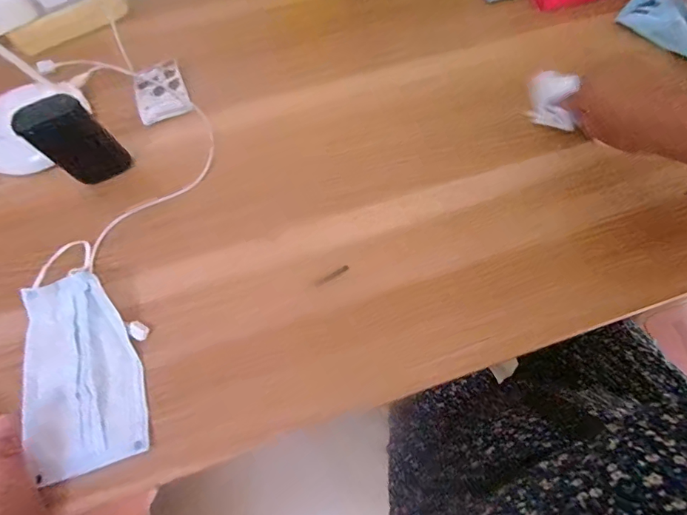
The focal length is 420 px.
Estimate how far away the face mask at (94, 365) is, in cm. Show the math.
Opposite edges: (78, 242), (87, 474)
Real span ≈ 20.1 cm
Apparent span = √((87 - 78)² + (474 - 242)²) = 232 px
Distance = focal length × real span / apparent span = 420 × 20.1 / 232 = 36.4 cm
